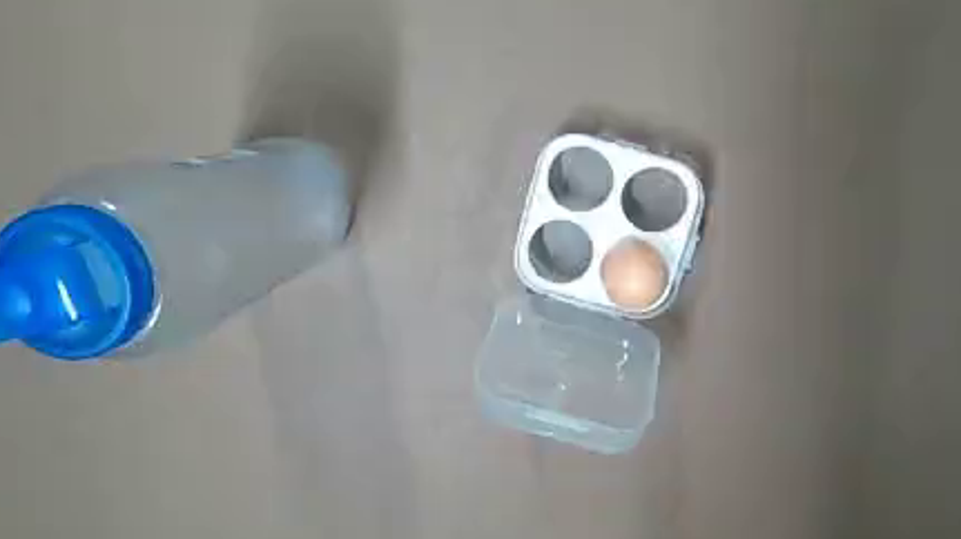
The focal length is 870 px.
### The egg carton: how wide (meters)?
The egg carton: about 0.106m.

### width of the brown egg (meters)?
0.042m wide.

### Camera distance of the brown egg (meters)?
Roughly 0.517m.

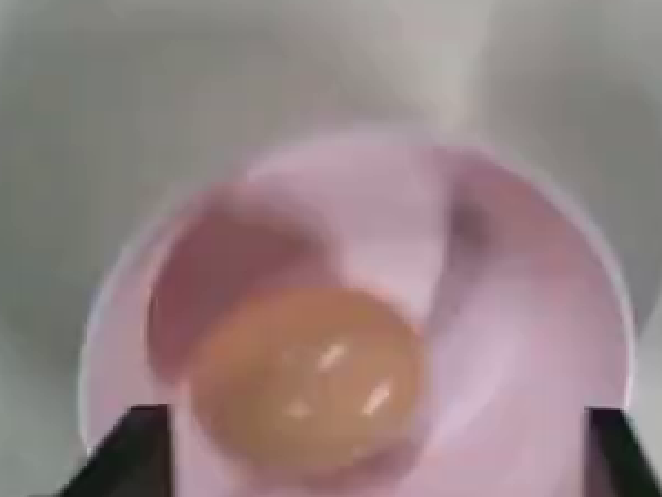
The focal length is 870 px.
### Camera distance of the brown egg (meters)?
Roughly 0.203m.

